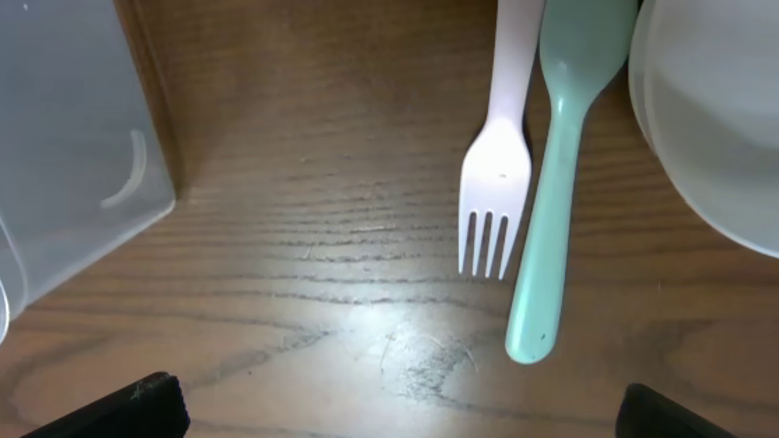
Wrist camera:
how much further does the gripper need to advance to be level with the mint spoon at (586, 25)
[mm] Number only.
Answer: 99
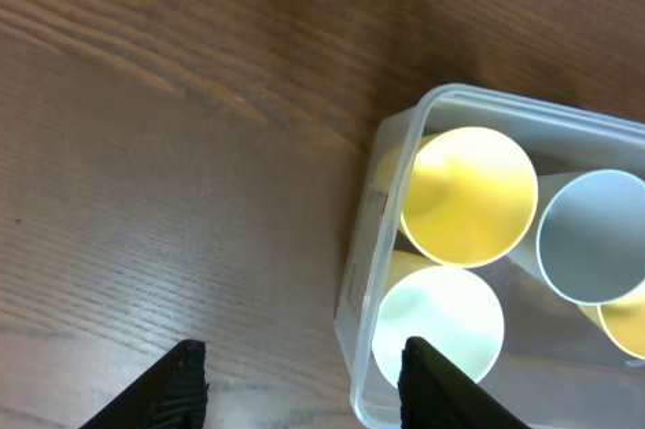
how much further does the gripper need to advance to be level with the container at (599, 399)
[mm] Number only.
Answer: 188
